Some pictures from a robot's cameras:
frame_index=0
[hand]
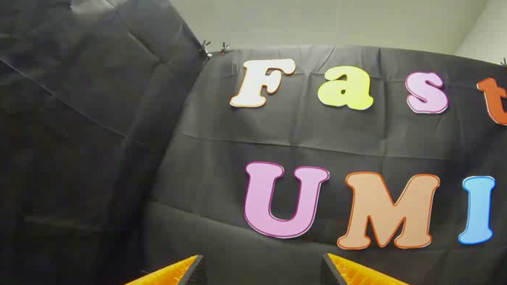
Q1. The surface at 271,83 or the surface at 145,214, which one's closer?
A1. the surface at 145,214

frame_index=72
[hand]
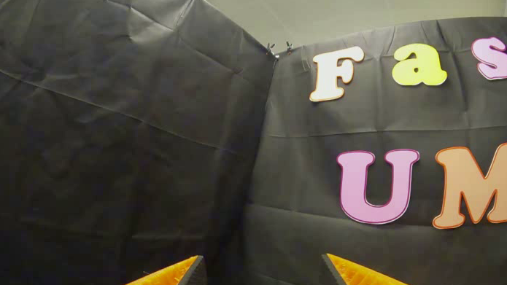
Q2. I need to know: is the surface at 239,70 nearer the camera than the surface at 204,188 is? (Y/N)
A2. N

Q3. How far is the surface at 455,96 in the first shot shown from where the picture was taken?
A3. 64.3 centimetres

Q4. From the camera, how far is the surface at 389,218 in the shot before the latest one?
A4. 60.5 centimetres

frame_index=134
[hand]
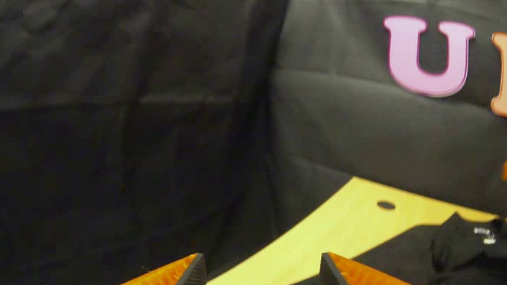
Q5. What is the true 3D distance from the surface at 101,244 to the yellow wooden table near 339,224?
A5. 49.6 centimetres

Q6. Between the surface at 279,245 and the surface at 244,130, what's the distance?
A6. 49.2 centimetres

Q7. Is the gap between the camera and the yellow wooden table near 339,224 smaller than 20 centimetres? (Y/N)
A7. N

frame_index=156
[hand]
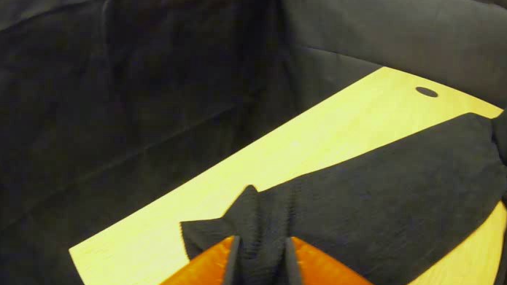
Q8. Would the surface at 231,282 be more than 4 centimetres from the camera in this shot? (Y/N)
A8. Y

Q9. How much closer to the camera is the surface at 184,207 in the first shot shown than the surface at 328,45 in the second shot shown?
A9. 28.3 centimetres

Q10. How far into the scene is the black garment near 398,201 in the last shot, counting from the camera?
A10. 15.7 centimetres

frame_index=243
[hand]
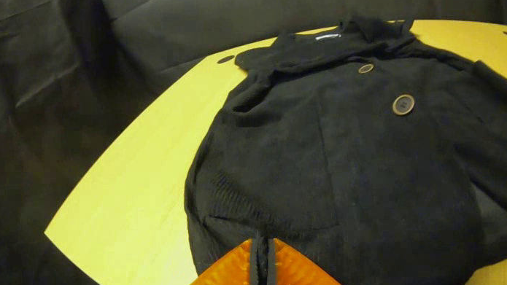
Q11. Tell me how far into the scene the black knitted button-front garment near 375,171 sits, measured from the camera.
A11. 14.0 centimetres

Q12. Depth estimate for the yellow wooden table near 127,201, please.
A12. 22.8 centimetres

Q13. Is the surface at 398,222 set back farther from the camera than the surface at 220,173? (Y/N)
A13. N

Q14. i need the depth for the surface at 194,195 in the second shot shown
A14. 76.2 centimetres

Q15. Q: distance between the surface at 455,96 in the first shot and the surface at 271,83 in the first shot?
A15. 83.2 centimetres

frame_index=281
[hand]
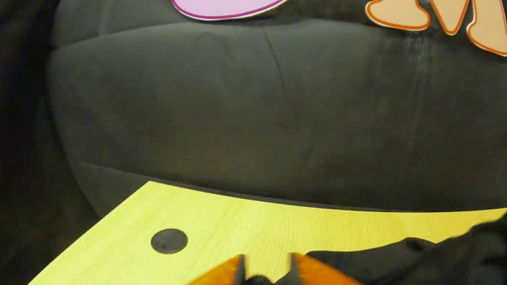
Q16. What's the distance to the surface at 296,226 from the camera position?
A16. 32.9 centimetres

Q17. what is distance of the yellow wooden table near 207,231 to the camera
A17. 31.1 centimetres

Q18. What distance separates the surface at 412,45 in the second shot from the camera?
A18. 75.5 centimetres

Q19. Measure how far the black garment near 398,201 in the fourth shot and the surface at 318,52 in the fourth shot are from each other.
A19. 66.9 centimetres

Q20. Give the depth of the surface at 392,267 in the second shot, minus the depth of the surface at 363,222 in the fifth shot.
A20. 44.2 centimetres

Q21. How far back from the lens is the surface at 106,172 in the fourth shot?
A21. 40.7 centimetres

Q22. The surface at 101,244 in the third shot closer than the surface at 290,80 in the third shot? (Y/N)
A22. Y

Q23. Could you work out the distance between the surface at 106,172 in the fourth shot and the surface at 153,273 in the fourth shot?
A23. 37.9 centimetres

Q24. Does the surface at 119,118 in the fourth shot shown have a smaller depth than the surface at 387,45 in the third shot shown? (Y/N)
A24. Y

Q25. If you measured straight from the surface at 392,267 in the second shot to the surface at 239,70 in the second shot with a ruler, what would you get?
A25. 114.4 centimetres

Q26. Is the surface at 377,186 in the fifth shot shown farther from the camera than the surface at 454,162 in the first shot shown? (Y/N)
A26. N

